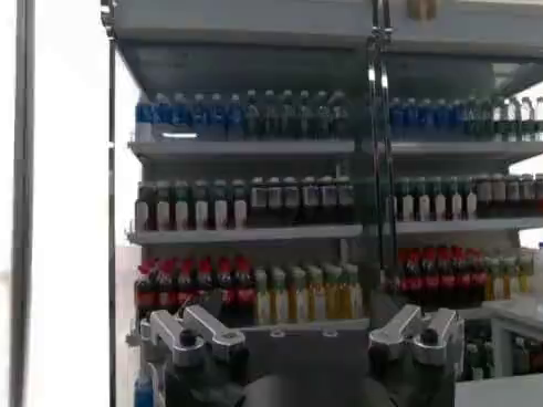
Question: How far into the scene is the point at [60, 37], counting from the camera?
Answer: 195.4 cm

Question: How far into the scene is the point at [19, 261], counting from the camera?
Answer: 180.9 cm

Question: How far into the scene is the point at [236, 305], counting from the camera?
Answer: 134.9 cm

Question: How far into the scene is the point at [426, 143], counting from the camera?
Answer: 150.3 cm

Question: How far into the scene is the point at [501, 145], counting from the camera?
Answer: 158.1 cm

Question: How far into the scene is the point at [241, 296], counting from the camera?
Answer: 134.4 cm

